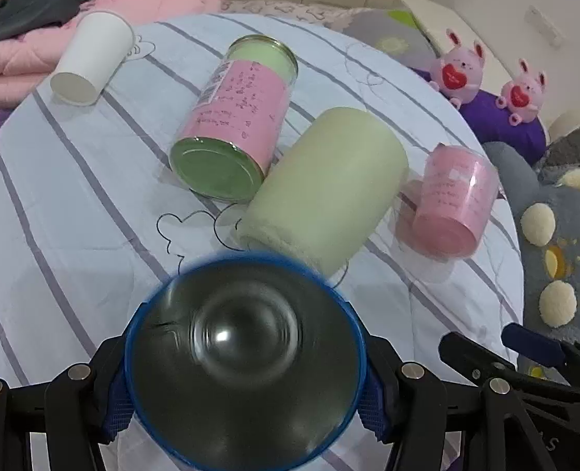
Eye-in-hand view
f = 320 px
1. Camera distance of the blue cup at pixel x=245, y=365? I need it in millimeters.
About 81 mm.
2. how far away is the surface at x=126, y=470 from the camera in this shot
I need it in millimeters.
Roughly 124 mm from the viewpoint.
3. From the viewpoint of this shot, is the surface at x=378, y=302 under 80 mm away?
no
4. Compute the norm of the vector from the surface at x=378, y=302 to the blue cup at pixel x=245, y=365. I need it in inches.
approx 5.1 in
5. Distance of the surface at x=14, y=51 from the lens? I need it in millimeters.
Somewhere near 380 mm.
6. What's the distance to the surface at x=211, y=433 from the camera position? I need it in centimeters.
Depth: 7.1 cm.
